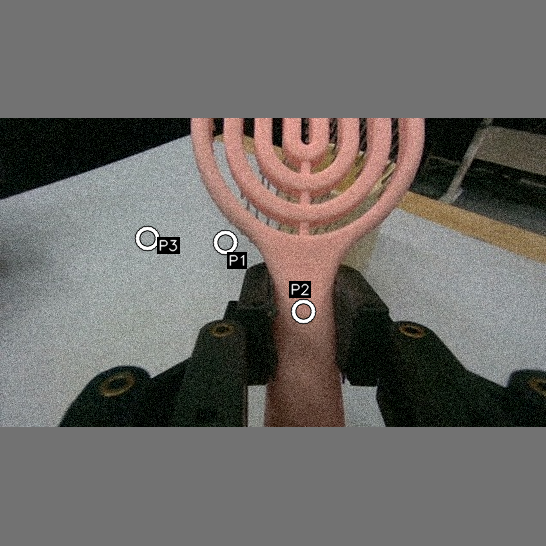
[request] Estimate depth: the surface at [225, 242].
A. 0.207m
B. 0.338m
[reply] B
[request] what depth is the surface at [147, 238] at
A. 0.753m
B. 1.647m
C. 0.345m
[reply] C
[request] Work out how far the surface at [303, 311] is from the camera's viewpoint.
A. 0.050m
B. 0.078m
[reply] B
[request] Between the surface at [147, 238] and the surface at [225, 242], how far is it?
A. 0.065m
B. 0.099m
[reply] B
